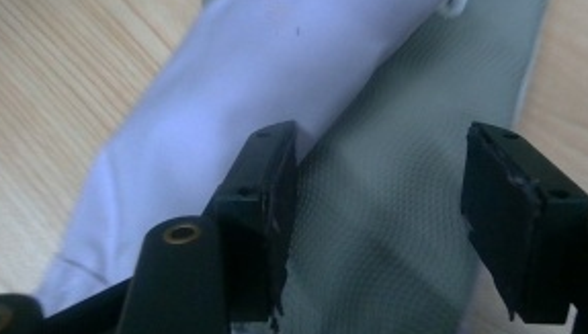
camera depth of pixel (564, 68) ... 13.8 cm
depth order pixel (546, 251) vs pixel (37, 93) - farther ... pixel (37, 93)
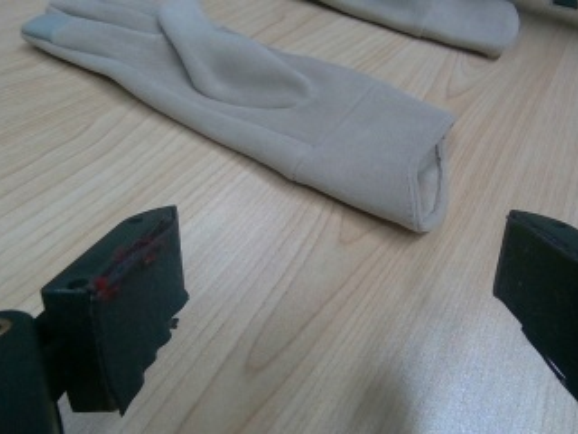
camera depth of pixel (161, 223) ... 8.6 cm
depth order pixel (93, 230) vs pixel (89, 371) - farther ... pixel (93, 230)
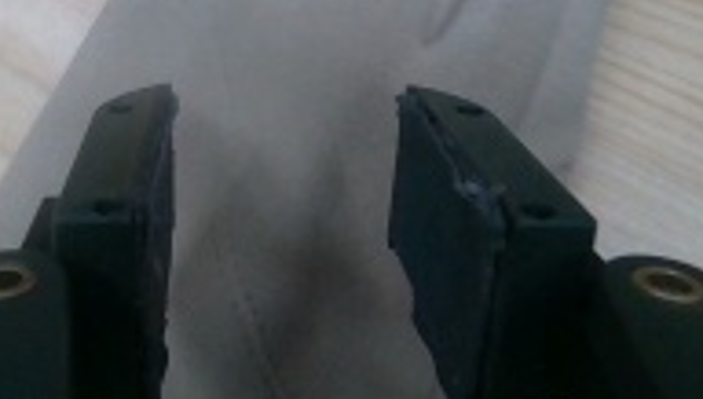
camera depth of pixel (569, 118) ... 14.5 cm
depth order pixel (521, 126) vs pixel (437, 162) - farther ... pixel (521, 126)
